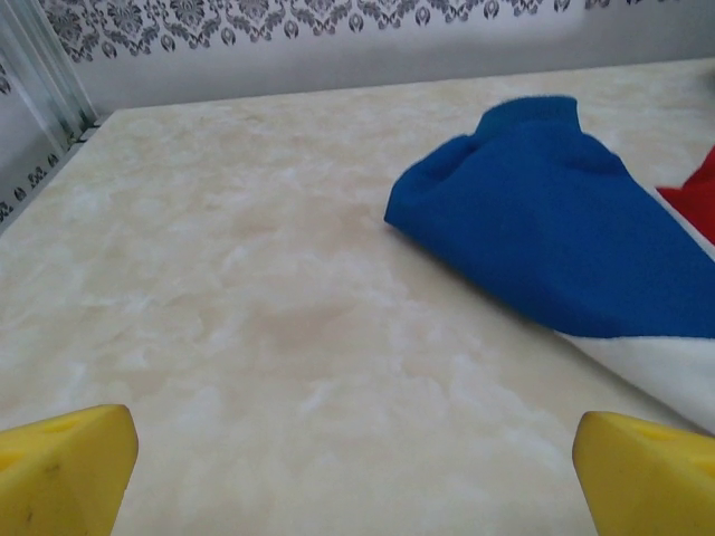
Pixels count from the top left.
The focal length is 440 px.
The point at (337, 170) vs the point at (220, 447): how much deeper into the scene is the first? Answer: 13.1 centimeters farther.
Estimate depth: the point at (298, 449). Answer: Roughly 17.0 centimeters.
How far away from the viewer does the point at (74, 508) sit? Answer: Its depth is about 7.6 centimeters.
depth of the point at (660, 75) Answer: Roughly 35.3 centimeters from the viewpoint.
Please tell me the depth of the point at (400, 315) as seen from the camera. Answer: Close to 21.0 centimeters.
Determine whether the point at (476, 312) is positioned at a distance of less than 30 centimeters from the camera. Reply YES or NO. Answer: YES
